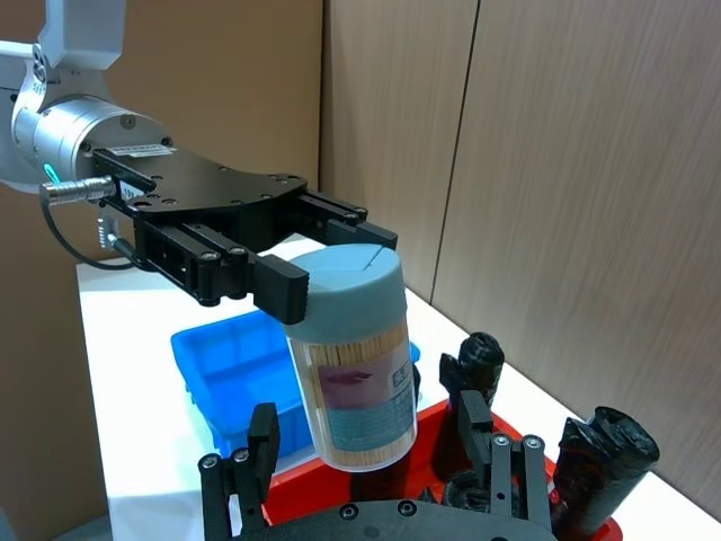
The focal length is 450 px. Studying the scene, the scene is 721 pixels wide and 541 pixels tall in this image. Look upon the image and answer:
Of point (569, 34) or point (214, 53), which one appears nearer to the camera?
point (569, 34)

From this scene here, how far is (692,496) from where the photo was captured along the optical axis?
449 mm

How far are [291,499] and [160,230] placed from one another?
0.292m

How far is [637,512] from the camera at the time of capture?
437 mm

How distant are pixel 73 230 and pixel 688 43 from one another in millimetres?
874

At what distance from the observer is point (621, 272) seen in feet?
1.534

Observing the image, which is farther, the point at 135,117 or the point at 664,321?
the point at 664,321

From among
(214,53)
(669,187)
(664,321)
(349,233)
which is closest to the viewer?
(349,233)

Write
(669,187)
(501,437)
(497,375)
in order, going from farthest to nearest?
(669,187)
(497,375)
(501,437)

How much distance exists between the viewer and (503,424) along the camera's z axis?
1.424ft

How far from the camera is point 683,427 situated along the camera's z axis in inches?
17.44

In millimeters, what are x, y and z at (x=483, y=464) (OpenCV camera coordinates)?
(37, 57, 131)

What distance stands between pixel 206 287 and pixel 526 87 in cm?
50.2

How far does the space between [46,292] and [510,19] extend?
0.816 meters

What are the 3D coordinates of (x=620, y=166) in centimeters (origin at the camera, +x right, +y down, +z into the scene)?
(26.6, -10.7, 44.7)

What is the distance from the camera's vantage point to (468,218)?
644 millimetres

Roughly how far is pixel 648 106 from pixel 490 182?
0.208 metres

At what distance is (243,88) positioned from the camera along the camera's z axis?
0.834 meters

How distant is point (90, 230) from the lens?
0.776m

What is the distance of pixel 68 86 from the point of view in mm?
241

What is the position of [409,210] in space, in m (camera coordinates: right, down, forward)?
(0.087, -0.104, 0.757)

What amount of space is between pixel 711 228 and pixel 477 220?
283 mm
